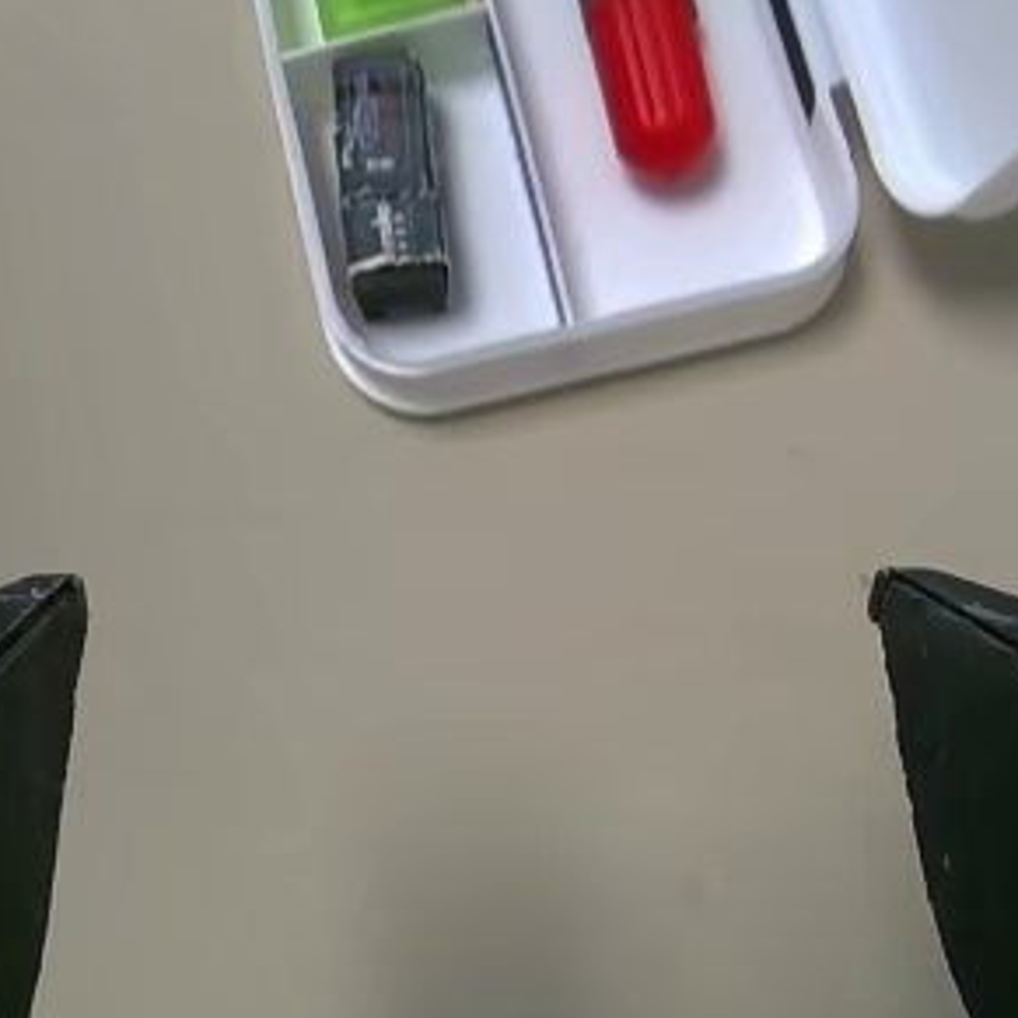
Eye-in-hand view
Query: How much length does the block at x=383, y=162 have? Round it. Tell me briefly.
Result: It measures roughly 5cm.
